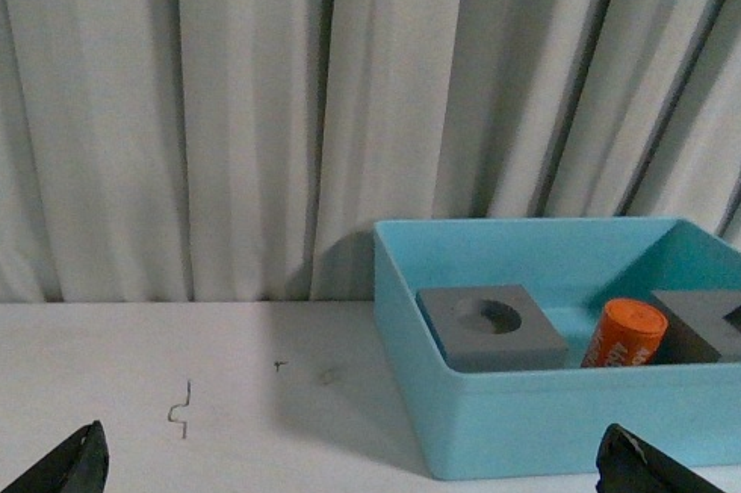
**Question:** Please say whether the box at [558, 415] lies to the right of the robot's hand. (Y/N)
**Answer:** Y.

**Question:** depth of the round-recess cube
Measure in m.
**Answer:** About 0.467 metres.

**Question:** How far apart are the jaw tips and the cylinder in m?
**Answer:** About 0.417 metres.

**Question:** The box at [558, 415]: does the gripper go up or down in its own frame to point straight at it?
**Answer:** Down.

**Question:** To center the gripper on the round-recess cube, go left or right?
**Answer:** Right.

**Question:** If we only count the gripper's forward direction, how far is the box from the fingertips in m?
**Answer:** About 0.226 metres.

